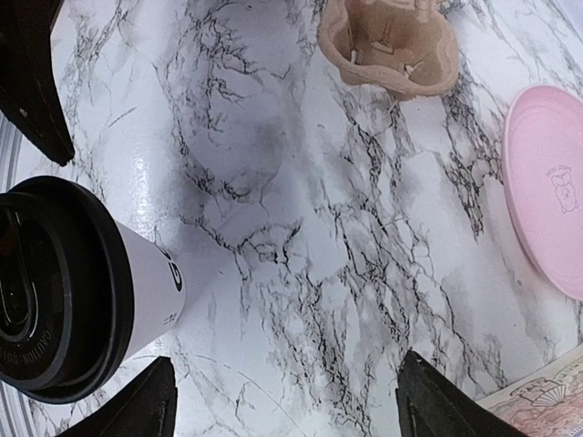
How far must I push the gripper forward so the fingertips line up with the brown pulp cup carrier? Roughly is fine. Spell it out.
twenty-one centimetres

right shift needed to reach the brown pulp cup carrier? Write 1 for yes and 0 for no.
1

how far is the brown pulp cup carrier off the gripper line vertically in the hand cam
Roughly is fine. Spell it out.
twelve centimetres up

